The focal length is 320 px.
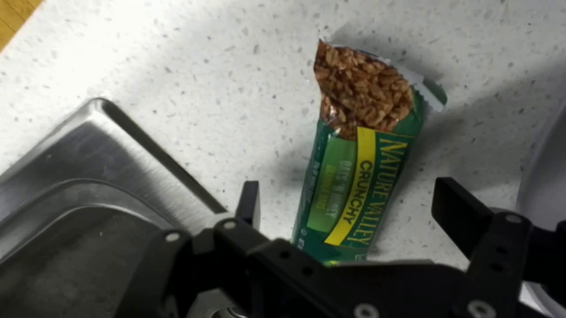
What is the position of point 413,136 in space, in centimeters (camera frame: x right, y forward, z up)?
(5.5, 13.8, 0.8)

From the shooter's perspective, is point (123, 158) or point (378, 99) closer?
point (378, 99)

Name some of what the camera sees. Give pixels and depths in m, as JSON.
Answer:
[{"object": "sink", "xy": [97, 150], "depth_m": 0.178}, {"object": "tabletop", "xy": [212, 57], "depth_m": 0.150}, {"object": "Nature Valley granola bar", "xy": [354, 194], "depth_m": 0.153}]

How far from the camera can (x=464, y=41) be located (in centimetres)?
13.7

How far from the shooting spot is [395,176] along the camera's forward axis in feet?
0.483

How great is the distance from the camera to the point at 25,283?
0.426 meters

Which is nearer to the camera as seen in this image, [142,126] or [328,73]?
[328,73]

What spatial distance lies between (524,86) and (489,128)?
0.074 ft

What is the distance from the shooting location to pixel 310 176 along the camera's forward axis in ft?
0.507

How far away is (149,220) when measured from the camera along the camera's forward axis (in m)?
0.206

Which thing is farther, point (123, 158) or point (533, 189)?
point (123, 158)

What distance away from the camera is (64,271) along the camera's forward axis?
1.391ft

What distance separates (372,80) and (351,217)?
67mm

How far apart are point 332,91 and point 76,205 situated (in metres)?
0.179

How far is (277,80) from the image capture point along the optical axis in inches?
6.01

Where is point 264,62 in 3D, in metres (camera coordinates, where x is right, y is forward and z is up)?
(-0.010, 0.149, 0.043)

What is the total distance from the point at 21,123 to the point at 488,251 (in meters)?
0.224

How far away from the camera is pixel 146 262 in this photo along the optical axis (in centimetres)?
9.5
